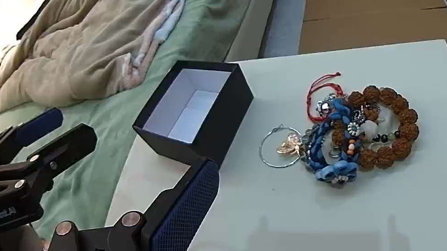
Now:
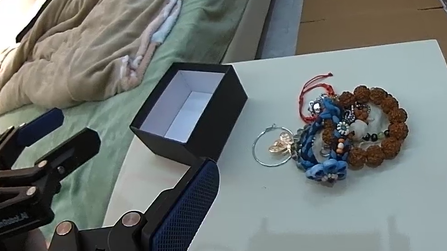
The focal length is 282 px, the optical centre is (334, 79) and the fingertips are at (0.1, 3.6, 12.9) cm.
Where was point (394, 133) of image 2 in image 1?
[405, 134]
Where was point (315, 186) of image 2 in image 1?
[323, 187]
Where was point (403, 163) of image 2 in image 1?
[413, 164]
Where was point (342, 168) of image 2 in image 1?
[353, 170]
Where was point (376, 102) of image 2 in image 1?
[386, 102]
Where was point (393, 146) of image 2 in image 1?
[404, 147]
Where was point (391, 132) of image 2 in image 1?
[402, 133]
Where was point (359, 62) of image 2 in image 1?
[368, 61]
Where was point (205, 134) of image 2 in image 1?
[210, 134]
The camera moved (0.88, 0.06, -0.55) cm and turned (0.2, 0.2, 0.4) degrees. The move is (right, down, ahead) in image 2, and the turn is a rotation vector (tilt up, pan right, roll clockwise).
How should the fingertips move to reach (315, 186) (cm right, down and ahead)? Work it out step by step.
In image 1: (323, 187)
Lens distortion: small
With the camera's turn undone = (323, 187) rotated by (-0.2, -0.2, -0.4) degrees = (323, 188)
Shift in x = 323 - 315 = 8 px, too small to triangulate
Estimated depth ≈ 25.8 cm
Right of the camera ≈ -1.8 cm
Down from the camera ≈ 10.3 cm
Offset = (right, down, depth) - fingertips = (-1.8, 10.3, 25.8) - (0.1, 3.6, 12.9) = (-1.9, 6.7, 12.9) cm
Would the fingertips close on that exact spot? no
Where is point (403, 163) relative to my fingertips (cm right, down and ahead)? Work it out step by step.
In image 1: (413, 164)
Lens distortion: too large to triangulate
Estimated depth ≈ 25.9 cm
Right of the camera ≈ 6.7 cm
Down from the camera ≈ 8.1 cm
Offset = (right, down, depth) - fingertips = (6.7, 8.1, 25.9) - (0.1, 3.6, 12.9) = (6.6, 4.5, 13.0) cm
Would the fingertips close on that exact spot? no
